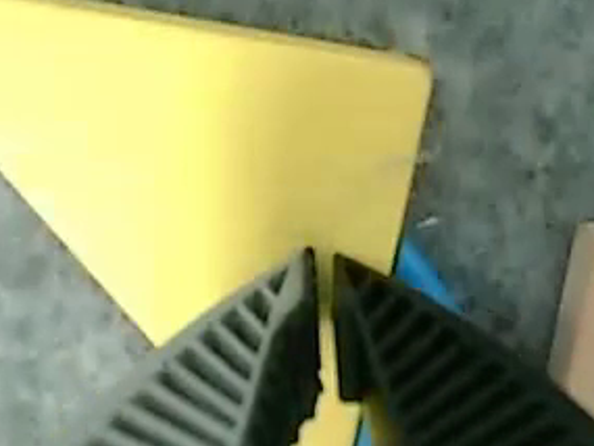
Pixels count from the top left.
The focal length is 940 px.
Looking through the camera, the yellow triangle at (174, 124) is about twelve centimetres away.
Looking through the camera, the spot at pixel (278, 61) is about eleven centimetres away.
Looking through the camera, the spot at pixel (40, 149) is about twelve centimetres away.
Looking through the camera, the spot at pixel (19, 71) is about eleven centimetres away.
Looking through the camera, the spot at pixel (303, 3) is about eleven centimetres away.
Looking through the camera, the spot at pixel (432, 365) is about ten centimetres away.
